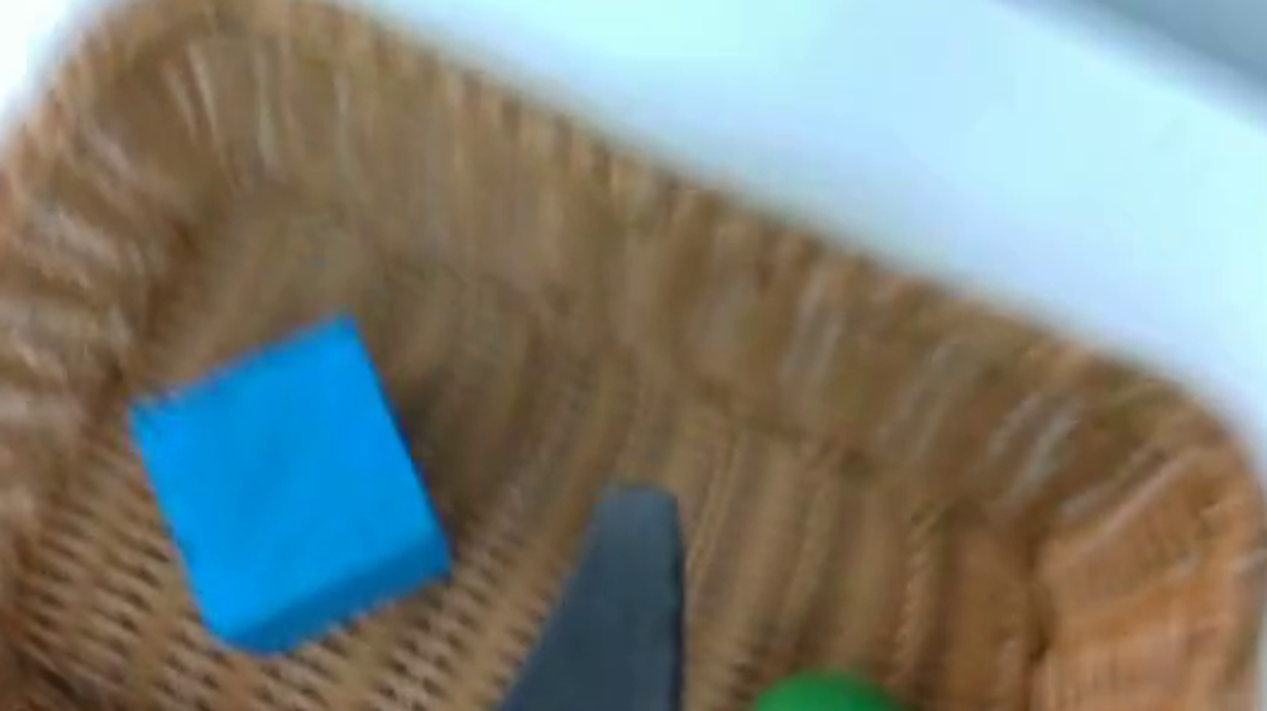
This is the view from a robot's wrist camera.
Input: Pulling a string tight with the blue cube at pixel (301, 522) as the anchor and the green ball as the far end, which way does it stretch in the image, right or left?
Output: right
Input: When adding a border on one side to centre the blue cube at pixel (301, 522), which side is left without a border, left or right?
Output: right
